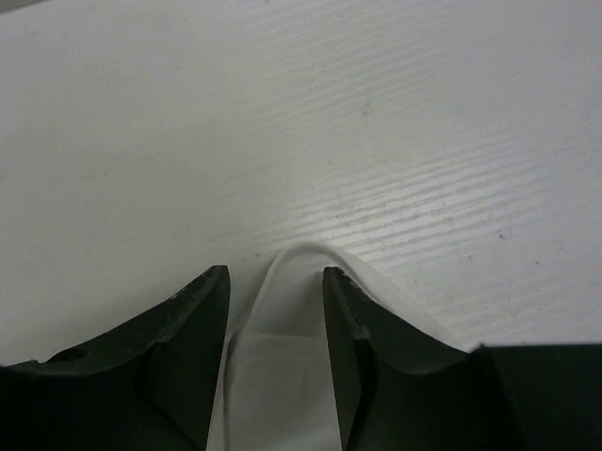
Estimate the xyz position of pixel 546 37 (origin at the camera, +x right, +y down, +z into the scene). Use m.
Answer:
(0.099, -0.075, 0.175)

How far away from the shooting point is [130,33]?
162 millimetres

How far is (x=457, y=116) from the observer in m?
0.167

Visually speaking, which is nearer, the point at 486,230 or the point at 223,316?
the point at 223,316

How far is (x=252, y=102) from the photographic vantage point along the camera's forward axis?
16.2 cm

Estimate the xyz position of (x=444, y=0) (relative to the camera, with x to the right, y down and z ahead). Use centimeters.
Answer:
(5.7, -9.0, 17.3)

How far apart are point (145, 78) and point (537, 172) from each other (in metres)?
0.154

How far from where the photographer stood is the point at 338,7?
0.170 m

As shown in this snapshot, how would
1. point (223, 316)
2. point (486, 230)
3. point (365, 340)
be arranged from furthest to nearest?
point (486, 230)
point (223, 316)
point (365, 340)

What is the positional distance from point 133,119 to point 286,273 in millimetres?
81

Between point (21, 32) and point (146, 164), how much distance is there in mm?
72

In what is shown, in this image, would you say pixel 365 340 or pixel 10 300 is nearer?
pixel 365 340

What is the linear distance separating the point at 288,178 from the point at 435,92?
0.219 feet

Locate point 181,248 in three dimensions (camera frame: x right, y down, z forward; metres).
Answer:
(-0.043, 0.008, 0.153)

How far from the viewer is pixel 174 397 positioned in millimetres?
84

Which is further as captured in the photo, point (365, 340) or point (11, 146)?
point (11, 146)

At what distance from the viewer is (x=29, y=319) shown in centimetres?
14.7

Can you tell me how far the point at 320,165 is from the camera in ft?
0.529

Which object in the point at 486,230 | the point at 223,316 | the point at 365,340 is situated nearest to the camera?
the point at 365,340

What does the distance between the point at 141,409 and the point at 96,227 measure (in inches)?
4.05

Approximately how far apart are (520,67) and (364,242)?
9.5cm

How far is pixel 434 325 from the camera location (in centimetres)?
15.7

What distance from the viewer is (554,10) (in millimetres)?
176
